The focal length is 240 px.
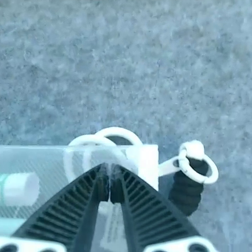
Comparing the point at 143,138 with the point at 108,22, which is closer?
the point at 143,138

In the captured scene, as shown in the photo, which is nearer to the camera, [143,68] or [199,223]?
[199,223]

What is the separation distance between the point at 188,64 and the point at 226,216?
98 mm

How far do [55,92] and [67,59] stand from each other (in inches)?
1.06

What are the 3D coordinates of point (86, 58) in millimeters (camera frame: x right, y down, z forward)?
(-29, -49, 172)

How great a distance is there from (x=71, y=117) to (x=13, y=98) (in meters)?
0.04

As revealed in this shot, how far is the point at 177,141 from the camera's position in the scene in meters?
0.15

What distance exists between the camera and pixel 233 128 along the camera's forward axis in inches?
5.76

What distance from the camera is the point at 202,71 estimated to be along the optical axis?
6.27 inches

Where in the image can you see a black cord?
(195, 164)

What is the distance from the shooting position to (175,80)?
0.524 ft

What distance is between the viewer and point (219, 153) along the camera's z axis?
0.14 metres

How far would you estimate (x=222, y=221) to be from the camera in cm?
13.3

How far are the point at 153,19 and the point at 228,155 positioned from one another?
0.11m

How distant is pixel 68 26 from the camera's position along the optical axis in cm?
18.2

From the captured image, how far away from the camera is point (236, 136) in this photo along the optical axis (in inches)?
5.69

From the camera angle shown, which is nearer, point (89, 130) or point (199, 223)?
point (199, 223)

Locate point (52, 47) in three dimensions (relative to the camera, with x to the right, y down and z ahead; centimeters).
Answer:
(-5.5, -5.8, 17.8)
